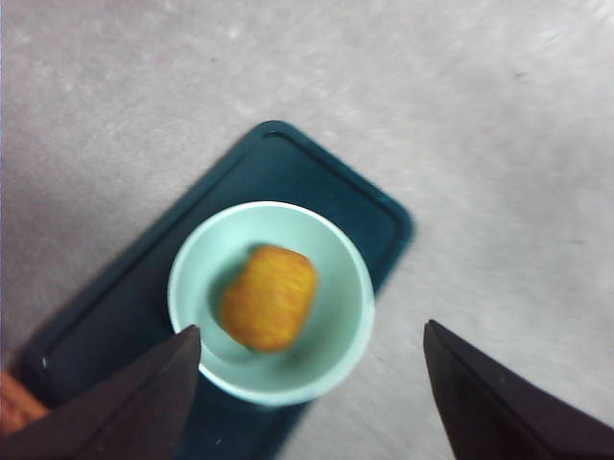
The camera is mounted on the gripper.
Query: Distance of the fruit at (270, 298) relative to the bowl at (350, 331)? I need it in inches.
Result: about 2.2 in
